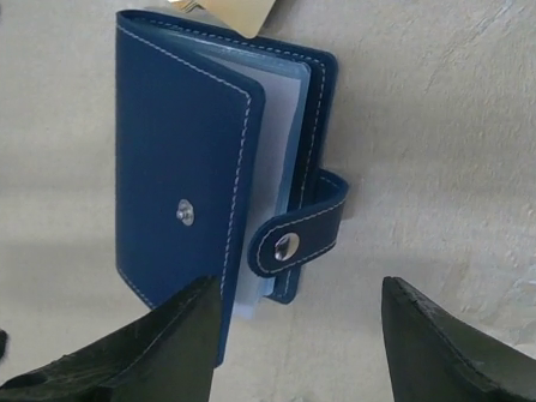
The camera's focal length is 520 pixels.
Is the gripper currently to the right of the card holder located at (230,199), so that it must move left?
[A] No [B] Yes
B
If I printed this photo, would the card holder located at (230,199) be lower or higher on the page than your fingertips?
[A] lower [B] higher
B
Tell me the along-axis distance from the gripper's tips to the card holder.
2.3 cm.
